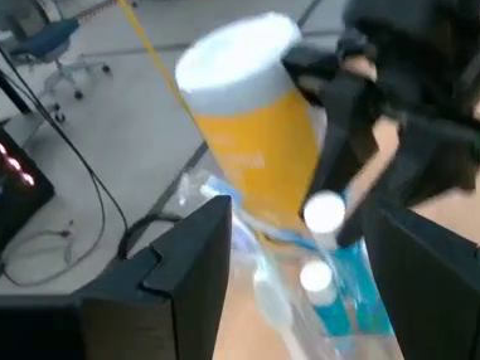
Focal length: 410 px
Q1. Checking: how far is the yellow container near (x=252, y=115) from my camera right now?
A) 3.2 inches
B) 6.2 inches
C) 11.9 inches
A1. C

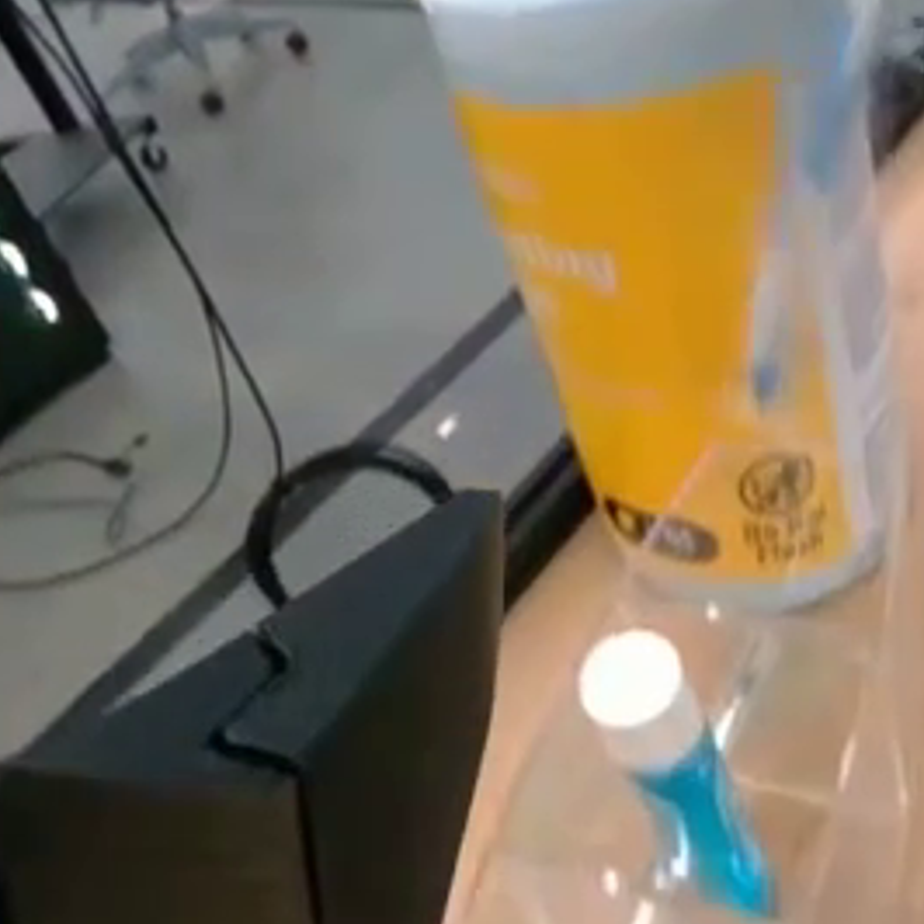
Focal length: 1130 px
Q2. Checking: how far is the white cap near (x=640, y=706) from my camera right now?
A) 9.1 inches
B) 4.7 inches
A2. A

